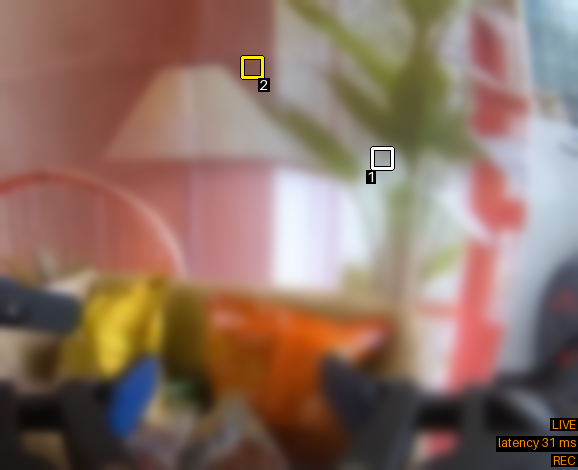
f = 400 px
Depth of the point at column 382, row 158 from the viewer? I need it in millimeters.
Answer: Seen from the camera, the point at column 382, row 158 lies at a depth of 514 millimeters.
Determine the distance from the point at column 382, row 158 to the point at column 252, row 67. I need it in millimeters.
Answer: Measured in 3D, the distance from the point at column 382, row 158 to the point at column 252, row 67 is 200 millimeters.
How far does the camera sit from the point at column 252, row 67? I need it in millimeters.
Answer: The point at column 252, row 67 sits 473 millimeters from the camera.
